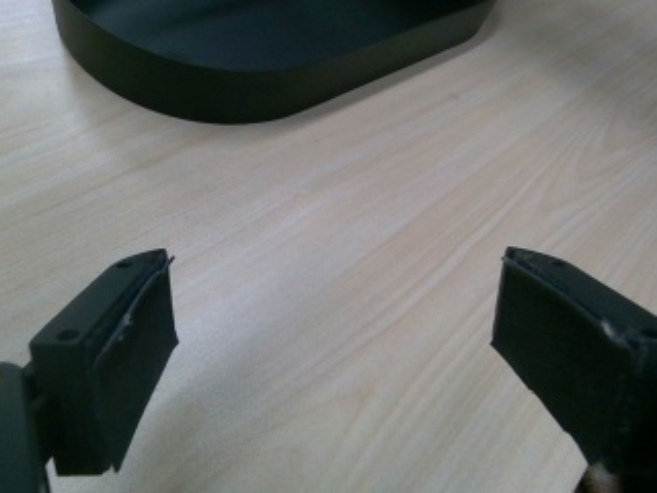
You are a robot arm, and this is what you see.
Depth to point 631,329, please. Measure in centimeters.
6.8

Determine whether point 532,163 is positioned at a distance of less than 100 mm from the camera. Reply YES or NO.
NO

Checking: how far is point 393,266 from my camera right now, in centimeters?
18.2

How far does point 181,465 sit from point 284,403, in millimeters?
35

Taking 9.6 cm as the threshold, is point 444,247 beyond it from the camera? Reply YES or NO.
YES

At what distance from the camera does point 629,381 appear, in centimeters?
6.7

